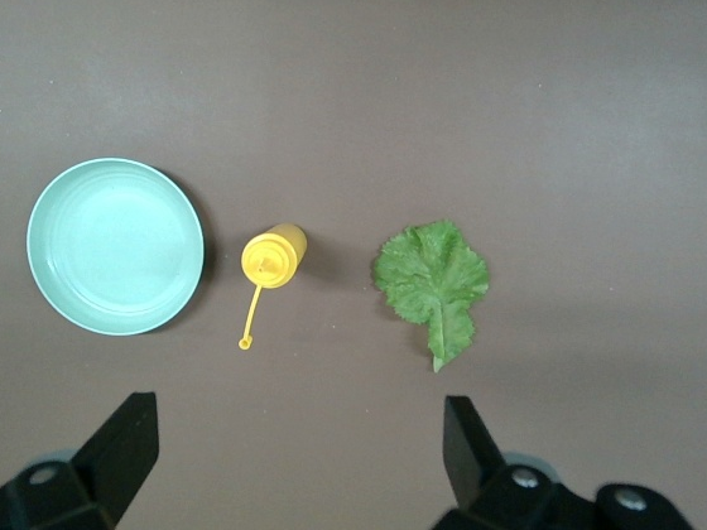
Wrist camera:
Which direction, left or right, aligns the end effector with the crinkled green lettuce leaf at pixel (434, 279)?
Right.
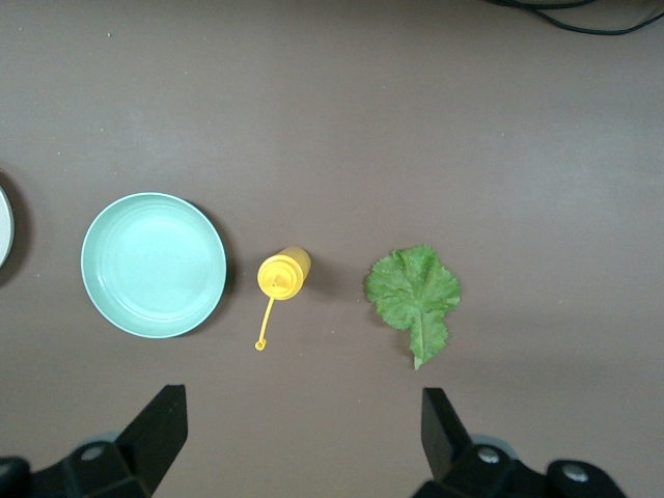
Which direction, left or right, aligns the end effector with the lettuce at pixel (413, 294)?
Right.
